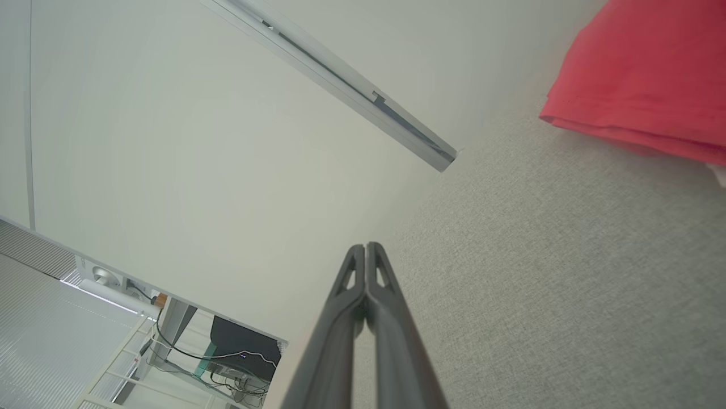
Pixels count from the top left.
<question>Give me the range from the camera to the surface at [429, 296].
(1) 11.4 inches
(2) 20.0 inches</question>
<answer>1</answer>
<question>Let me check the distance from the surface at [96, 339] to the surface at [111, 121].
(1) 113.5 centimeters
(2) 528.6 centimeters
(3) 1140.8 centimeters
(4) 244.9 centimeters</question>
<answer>4</answer>
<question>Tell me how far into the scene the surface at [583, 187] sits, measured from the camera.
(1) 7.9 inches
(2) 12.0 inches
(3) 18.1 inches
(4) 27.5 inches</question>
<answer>1</answer>
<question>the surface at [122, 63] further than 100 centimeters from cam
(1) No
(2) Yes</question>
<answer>1</answer>
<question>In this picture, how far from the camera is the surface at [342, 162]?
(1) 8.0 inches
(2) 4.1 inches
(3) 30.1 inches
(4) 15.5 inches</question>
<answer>3</answer>
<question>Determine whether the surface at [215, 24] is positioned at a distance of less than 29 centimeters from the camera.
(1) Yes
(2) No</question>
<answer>2</answer>
